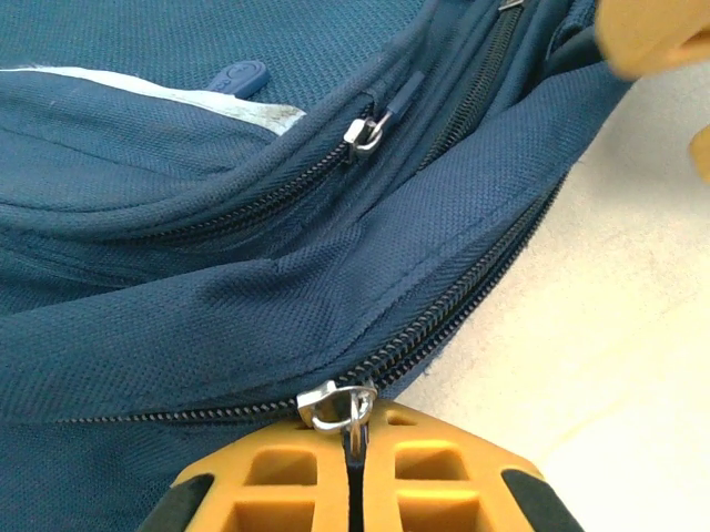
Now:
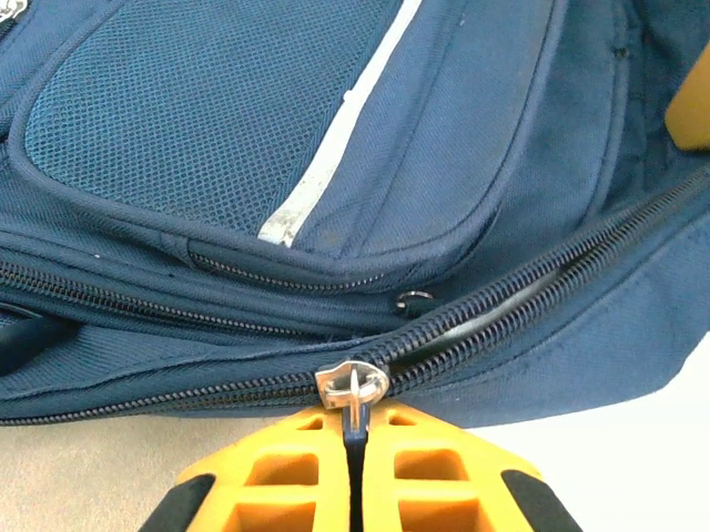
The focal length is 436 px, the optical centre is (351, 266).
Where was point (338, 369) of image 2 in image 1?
moved
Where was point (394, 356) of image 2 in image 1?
moved
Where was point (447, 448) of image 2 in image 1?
on the gripper
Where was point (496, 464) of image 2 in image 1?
on the gripper
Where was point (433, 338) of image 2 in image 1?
moved
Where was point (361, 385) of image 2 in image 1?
moved
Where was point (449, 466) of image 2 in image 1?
on the gripper
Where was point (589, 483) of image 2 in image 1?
out of view
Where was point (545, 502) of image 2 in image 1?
on the gripper
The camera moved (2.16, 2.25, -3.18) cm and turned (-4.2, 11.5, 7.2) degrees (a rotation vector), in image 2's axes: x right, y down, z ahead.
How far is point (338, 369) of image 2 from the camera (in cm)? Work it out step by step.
Same point in image 1: it moved, so can't triangulate
Depth ≈ 8.0 cm
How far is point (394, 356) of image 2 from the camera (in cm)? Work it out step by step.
Same point in image 1: it moved, so can't triangulate
Depth ≈ 8.4 cm
